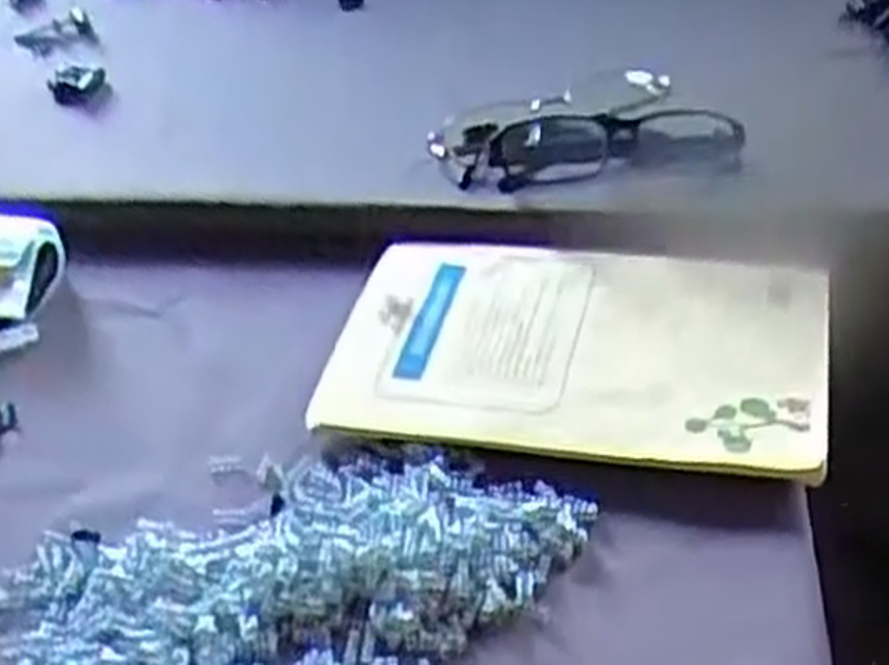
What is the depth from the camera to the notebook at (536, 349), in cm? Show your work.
Opposite edges: (341, 330), (828, 382)
Actual size across the line of sight ≈ 20.7 cm
Apparent size = sqrt((828 - 341)^2 + (382 - 330)^2) = 490 px
Focal length ≈ 1230 px
Depth = focal length * actual size / apparent size = 1230 * 20.7 / 490 = 52.0 cm
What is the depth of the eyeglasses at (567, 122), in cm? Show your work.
Opposite edges: (427, 152), (738, 120)
Actual size across the line of sight ≈ 15.7 cm
Apparent size = sqrt((738 - 427)^2 + (152 - 120)^2) = 313 px
Depth = focal length * actual size / apparent size = 1230 * 15.7 / 313 = 61.7 cm
